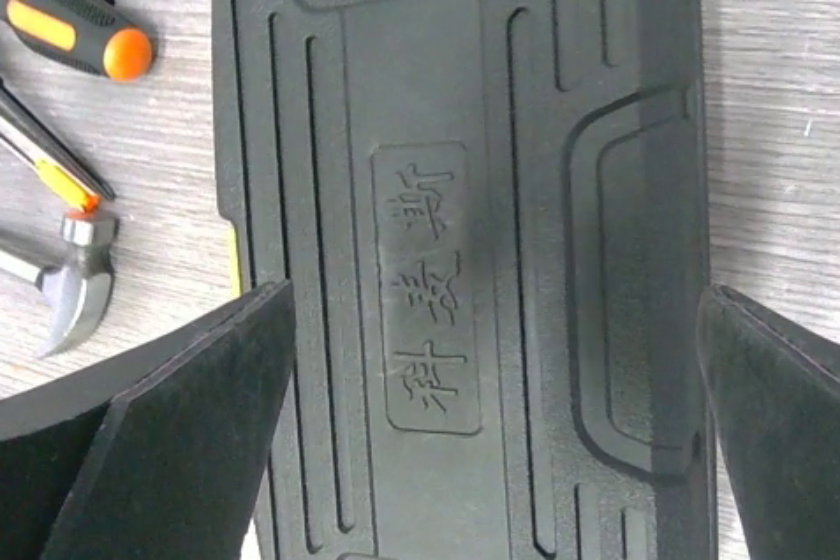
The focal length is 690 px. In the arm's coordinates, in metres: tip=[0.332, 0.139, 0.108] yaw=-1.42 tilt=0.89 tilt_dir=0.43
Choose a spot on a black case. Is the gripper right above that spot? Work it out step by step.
Black case: at (460, 132)
Going straight down, the gripper lands at: (531, 282)
Gap right in the picture: about -0.018 m
Gap up in the picture: about 0.039 m
Picture right, in the arm's axes = (cos(yaw), sin(yaw)) = (cos(-1.42), sin(-1.42)) = (0.150, -0.989)
Picture up, in the arm's axes = (-sin(yaw), cos(yaw)) = (0.989, 0.150)
Move = gap right * picture right + gap up * picture up = -0.018 * (0.150, -0.989) + 0.039 * (0.989, 0.150) = (0.036, 0.024) m
Target = tip + move = (0.332, 0.139) + (0.036, 0.024) = (0.368, 0.163) m
Length of the move = sqrt(0.036^2 + 0.024^2) = 0.043 m
Lined up (within 0.02 m)? 0.043 >= 0.02, so no
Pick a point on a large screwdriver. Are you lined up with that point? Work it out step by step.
Large screwdriver: at (60, 22)
Going straight down, the gripper lands at: (531, 282)
Gap right in the picture: about -0.206 m
Gap up in the picture: about 0.093 m
Picture right, in the arm's axes = (cos(yaw), sin(yaw)) = (cos(-1.42), sin(-1.42)) = (0.150, -0.989)
Picture up, in the arm's axes = (-sin(yaw), cos(yaw)) = (0.989, 0.150)
Move = gap right * picture right + gap up * picture up = -0.206 * (0.150, -0.989) + 0.093 * (0.989, 0.150) = (0.061, 0.218) m
Target = tip + move = (0.332, 0.139) + (0.061, 0.218) = (0.393, 0.357) m
Length of the move = sqrt(0.061^2 + 0.218^2) = 0.226 m
Lined up (within 0.02 m)? 0.226 >= 0.02, so no
